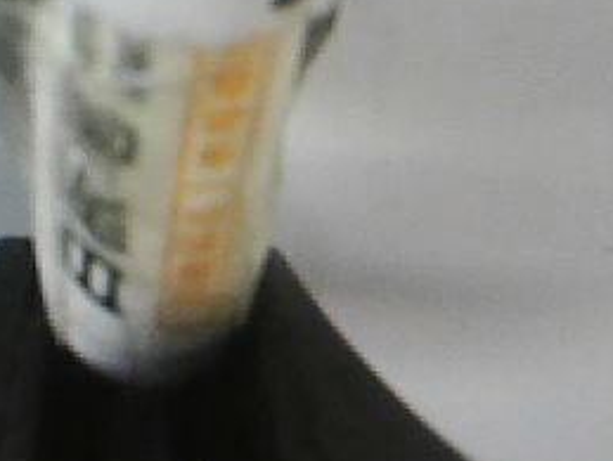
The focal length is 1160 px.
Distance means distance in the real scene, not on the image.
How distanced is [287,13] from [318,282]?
101mm

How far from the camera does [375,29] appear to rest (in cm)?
11.4

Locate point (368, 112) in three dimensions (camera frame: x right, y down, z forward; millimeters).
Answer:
(7, -13, 126)

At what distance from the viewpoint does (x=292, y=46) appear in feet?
0.227

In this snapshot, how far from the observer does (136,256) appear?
0.268 feet

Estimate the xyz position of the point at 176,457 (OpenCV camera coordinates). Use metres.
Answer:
(-0.012, 0.020, 0.108)

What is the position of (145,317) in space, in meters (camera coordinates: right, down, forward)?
(-0.012, 0.007, 0.089)

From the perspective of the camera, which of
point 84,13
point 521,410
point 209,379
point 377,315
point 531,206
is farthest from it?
point 521,410

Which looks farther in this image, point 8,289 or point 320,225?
point 320,225

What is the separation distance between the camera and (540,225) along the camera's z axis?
152 mm

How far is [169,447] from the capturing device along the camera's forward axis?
4.21 inches

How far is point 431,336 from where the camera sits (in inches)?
7.08

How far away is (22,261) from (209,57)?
5.2cm

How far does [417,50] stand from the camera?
11.7 cm

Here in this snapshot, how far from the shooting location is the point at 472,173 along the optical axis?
139 mm

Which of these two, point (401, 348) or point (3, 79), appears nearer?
point (3, 79)

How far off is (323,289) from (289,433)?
7.8cm

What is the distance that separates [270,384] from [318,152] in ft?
0.147

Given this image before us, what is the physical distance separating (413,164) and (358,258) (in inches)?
0.94

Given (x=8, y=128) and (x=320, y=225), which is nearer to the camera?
(x=8, y=128)

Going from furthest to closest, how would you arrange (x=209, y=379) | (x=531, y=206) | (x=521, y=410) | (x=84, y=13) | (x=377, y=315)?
(x=521, y=410), (x=377, y=315), (x=531, y=206), (x=209, y=379), (x=84, y=13)

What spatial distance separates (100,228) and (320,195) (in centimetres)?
6.5

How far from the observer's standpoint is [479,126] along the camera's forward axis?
0.427 ft
